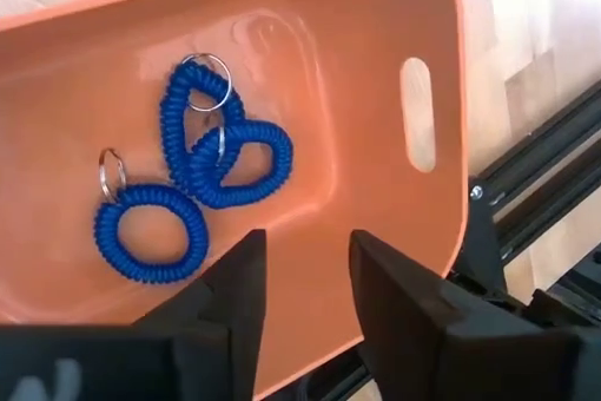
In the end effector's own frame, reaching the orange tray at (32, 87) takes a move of eleven centimetres left, four centimetres up and six centimetres forward.
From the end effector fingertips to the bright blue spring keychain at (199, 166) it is eight centimetres.
